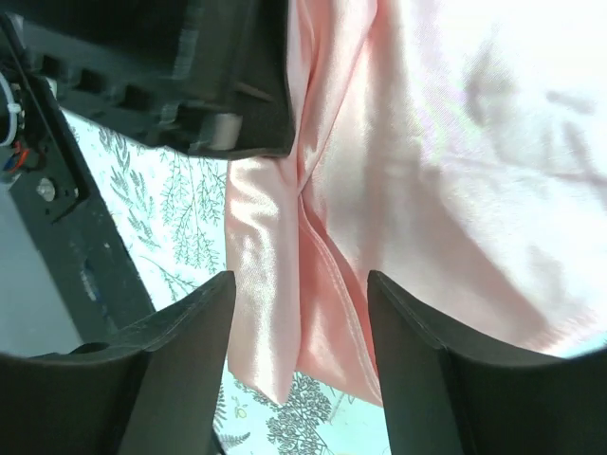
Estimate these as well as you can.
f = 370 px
- Should the end effector go left or right so it's aligned with the glossy pink cloth near [446, 168]?
- Right.
- How far should I advance the hand so its fingertips are level with the glossy pink cloth near [446, 168]? In centimeters, please.
- 4.7 cm.
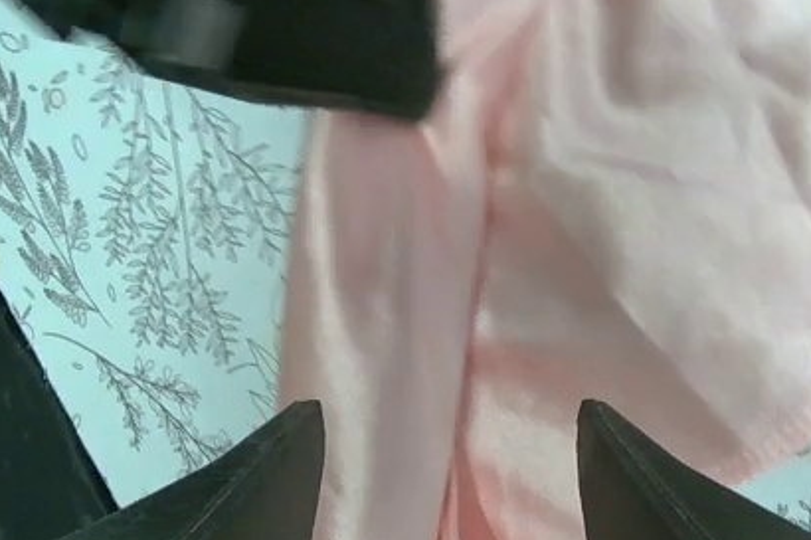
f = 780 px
- Should the end effector go left or right so it's aligned with the pink cloth near [752, 151]?
- Right.
- How far should I advance the hand so its fingertips are level with the pink cloth near [752, 151]? In centimeters, please.
- 6.6 cm.
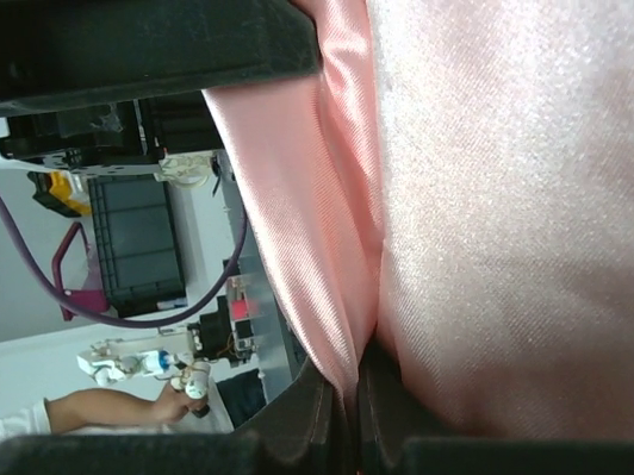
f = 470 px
- Should the end effector go left or right so it's aligned with the glossy pink cloth near [492, 191]?
- Right.
